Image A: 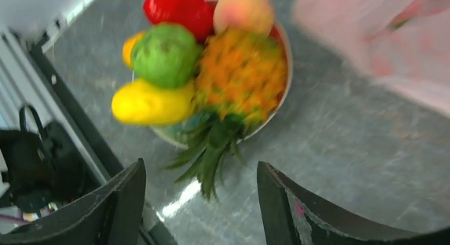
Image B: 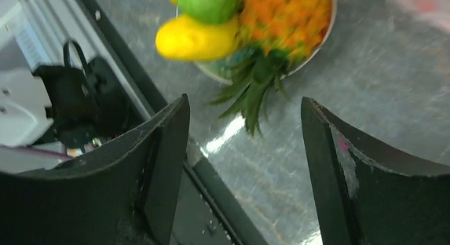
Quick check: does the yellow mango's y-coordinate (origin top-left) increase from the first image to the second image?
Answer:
No.
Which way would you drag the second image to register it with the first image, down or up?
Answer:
Down.
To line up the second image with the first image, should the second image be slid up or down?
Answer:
Down.
